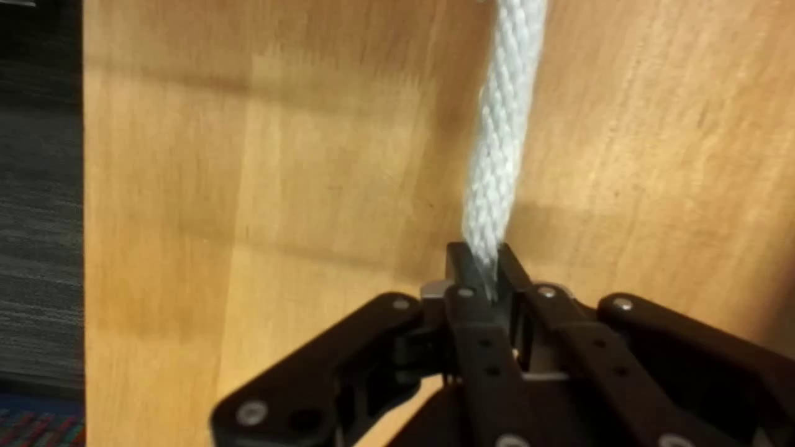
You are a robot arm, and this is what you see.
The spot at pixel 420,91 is zero centimetres above the table.
